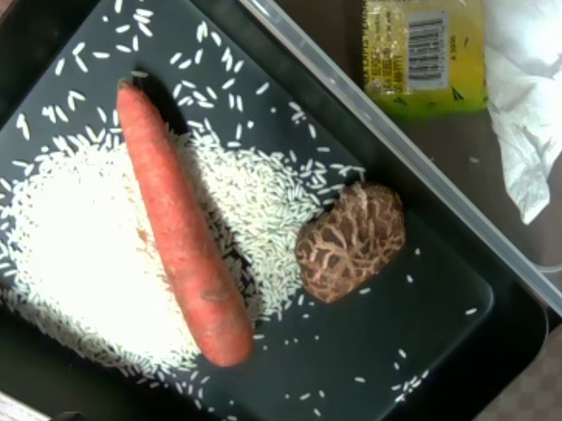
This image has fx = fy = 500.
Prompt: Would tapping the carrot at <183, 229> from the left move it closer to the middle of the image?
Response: yes

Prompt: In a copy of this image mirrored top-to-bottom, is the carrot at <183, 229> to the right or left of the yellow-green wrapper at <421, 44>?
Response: left

